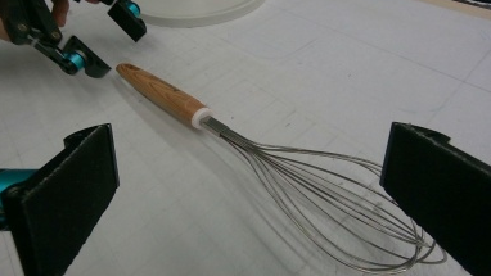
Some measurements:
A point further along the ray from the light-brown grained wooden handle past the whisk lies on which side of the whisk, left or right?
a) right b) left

a

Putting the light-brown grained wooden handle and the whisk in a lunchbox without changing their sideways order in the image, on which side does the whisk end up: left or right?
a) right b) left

a

